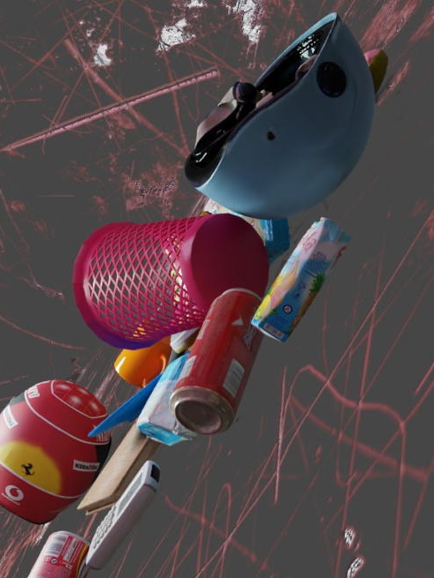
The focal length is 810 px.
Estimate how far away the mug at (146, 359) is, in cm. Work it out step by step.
Opposite edges: (114, 370), (172, 352)
Physical span ≈ 10.4 cm
Apparent span = √((172 − 114)² + (370 − 352)²) = 61 px
Distance = focal length × physical span ÷ apparent span = 810 × 10.4 ÷ 61 = 138.1 cm
